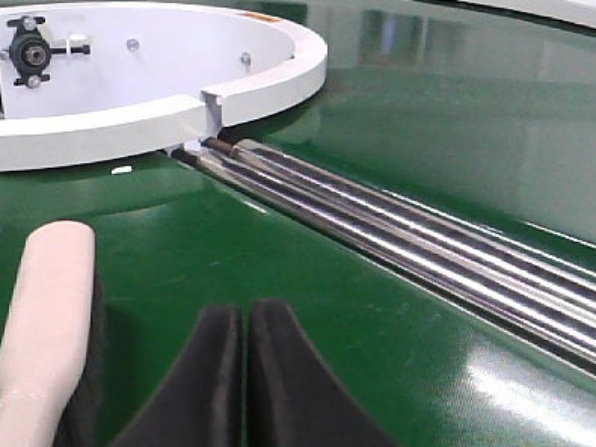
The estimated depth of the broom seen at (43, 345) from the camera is 31 centimetres.
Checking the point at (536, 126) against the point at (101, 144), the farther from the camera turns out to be the point at (536, 126).
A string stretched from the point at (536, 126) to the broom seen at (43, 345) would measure 60 centimetres.
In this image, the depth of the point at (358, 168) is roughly 66 centimetres.
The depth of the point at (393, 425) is 37 centimetres.
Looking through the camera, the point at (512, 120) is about 79 centimetres away.
